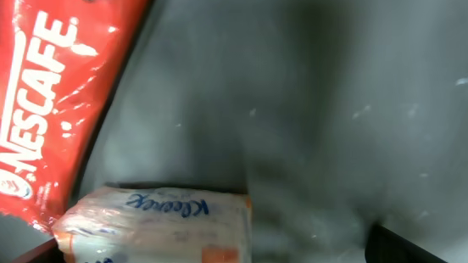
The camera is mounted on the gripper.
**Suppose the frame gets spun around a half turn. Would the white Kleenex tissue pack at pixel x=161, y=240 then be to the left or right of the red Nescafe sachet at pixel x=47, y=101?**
left

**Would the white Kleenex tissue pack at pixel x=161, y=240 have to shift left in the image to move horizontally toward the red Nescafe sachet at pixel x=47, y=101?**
yes

